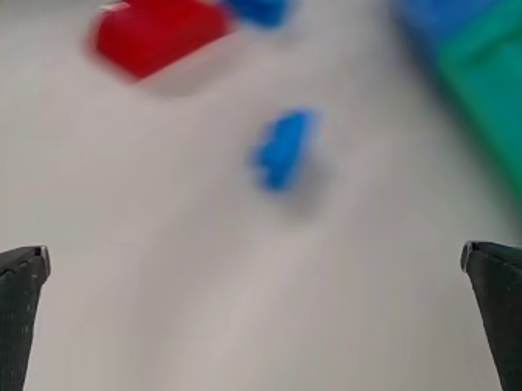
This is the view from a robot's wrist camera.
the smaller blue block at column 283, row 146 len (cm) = 3
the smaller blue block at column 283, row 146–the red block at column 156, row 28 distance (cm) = 8
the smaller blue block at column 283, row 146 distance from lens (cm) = 22
